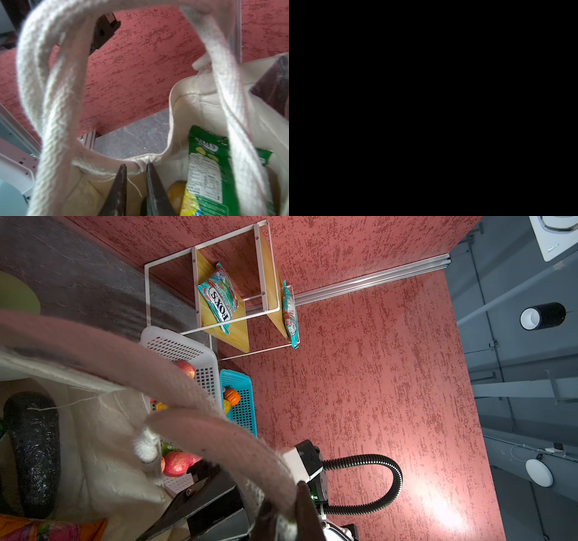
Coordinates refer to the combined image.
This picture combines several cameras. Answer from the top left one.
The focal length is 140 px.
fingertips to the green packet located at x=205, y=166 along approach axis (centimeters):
7.6
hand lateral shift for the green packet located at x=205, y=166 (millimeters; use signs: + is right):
109
